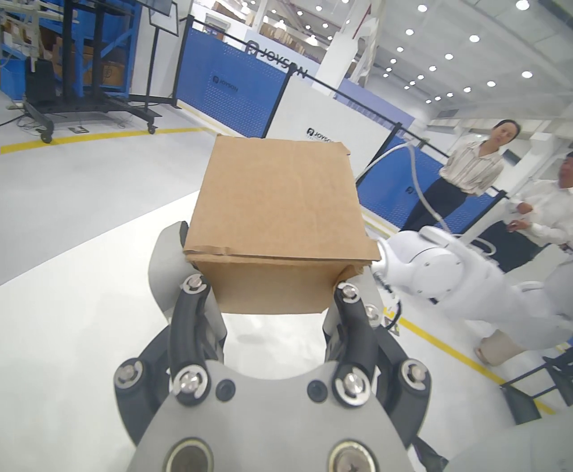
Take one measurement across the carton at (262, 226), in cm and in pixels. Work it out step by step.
Real span ≈ 7.7 cm
Endpoints: (190, 222), (366, 232)
Apparent span = √((366 − 190)² + (232 − 222)²) = 176 px
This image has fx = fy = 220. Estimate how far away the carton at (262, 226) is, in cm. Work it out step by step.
Distance from the camera = focal length × real span / apparent span = 220 × 7.7 / 176 = 9.6 cm
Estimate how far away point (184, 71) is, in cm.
288.3
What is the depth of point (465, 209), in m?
2.55
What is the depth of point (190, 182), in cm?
184.0
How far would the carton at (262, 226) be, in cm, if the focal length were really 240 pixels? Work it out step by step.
Distance from the camera = focal length × real span / apparent span = 240 × 7.7 / 176 = 10.5 cm
